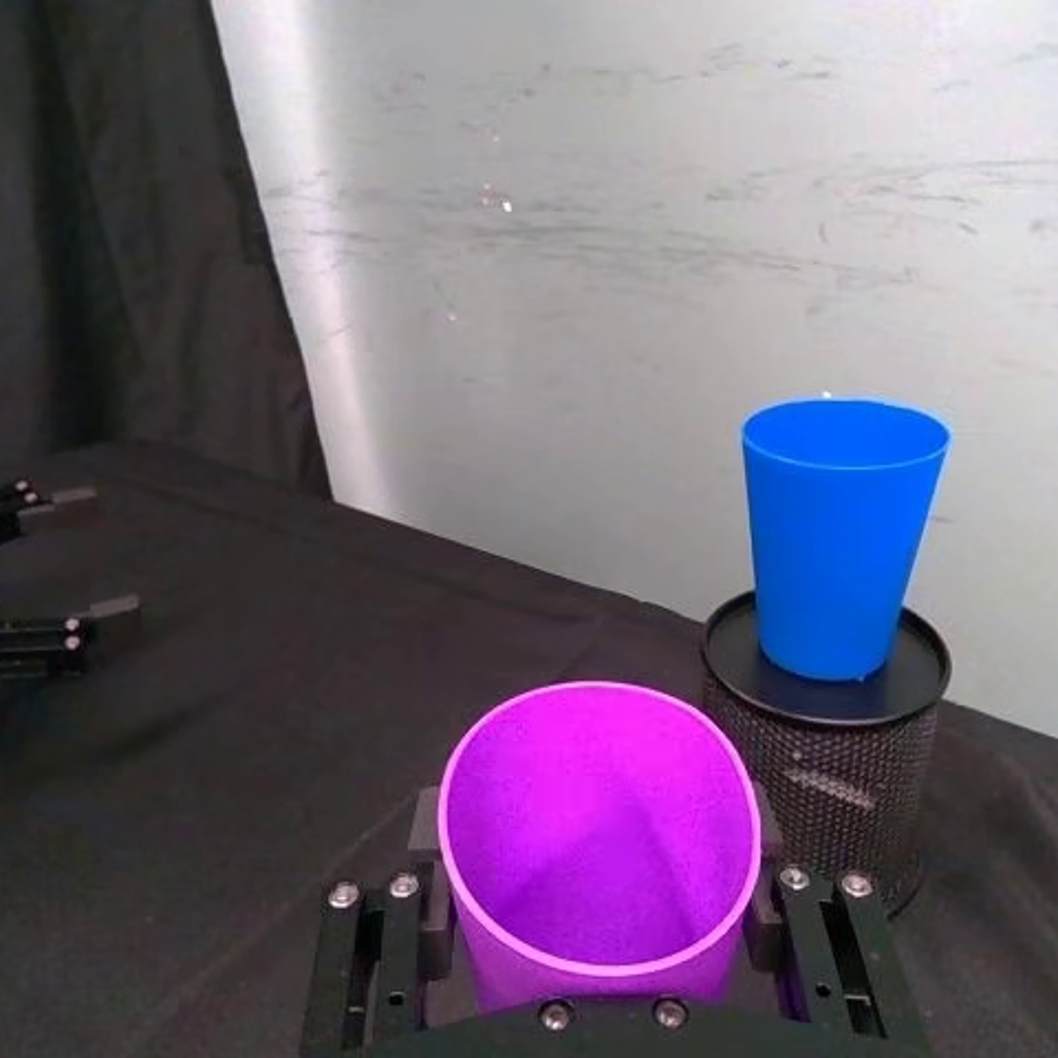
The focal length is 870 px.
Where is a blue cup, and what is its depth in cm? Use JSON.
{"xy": [843, 472], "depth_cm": 24.9}
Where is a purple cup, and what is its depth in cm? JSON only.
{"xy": [598, 805], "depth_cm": 16.5}
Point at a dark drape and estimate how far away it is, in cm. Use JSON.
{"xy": [54, 276], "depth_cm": 78.8}
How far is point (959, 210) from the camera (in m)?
0.59
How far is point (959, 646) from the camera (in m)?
0.72
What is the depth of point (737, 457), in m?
0.78
